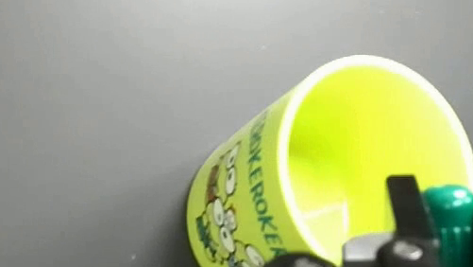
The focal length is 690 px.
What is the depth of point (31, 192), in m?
0.276
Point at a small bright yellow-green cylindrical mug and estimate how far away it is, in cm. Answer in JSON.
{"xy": [330, 164], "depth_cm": 32.9}
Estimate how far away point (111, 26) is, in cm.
31.3
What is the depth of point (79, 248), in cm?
27.9
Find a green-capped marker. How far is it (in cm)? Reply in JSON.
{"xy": [452, 204], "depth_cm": 16.0}
